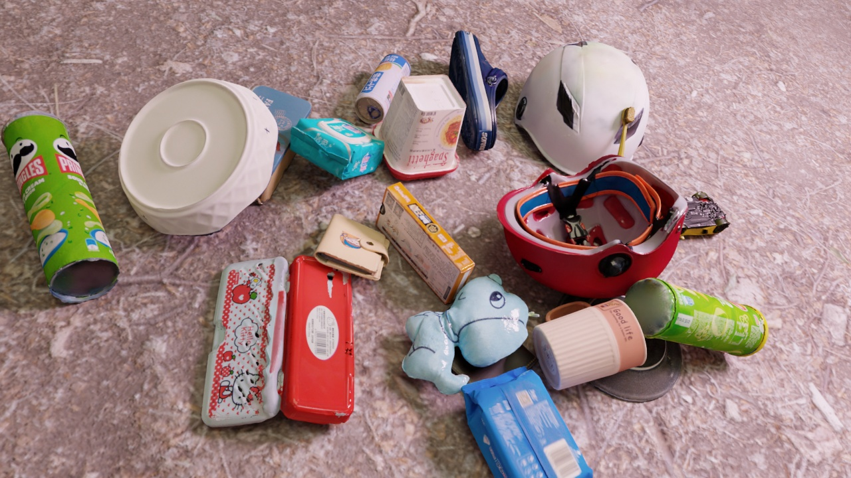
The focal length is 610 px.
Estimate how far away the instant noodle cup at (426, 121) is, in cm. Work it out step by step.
Opposite edges: (420, 75), (420, 179)
Physical size across the line of sight ≈ 15.1 cm
Size in the image = 179 - 75 = 104 px
Distance from the camera = focal length · physical size / size in the image = 610 · 15.1 / 104 = 88.6 cm
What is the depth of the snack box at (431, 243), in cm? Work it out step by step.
Opposite edges: (383, 195), (463, 285)
Physical size across the line of sight ≈ 15.3 cm
Size in the image = √((463 - 383)² + (285 - 195)²) = 120 px
Distance from the camera = focal length · physical size / size in the image = 610 · 15.3 / 120 = 77.8 cm
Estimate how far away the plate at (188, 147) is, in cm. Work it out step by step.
Opposite edges: (118, 159), (273, 158)
Physical size across the line of sight ≈ 18.7 cm
Size in the image = √((273 - 118)² + (159 - 158)²) = 155 px
Distance from the camera = focal length · physical size / size in the image = 610 · 18.7 / 155 = 73.6 cm
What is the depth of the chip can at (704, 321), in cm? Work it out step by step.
Opposite edges: (623, 298), (766, 340)
Physical size across the line of sight ≈ 18.7 cm
Size in the image = √((766 - 623)² + (340 - 298)²) = 149 px
Distance from the camera = focal length · physical size / size in the image = 610 · 18.7 / 149 = 76.6 cm
